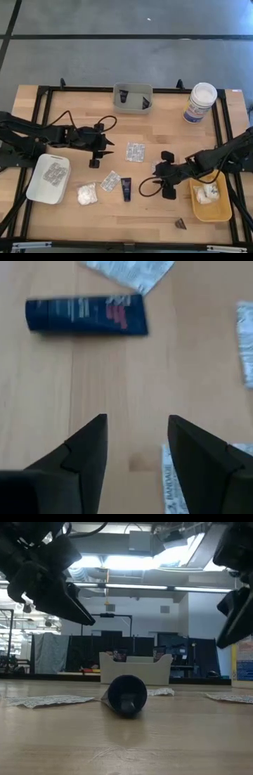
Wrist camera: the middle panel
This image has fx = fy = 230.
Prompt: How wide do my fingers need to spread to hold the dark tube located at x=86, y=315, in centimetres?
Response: 3.2 centimetres.

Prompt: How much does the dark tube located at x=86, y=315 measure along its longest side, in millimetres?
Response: 102 millimetres.

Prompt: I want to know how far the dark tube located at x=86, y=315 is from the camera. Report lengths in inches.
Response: 7.5 inches.

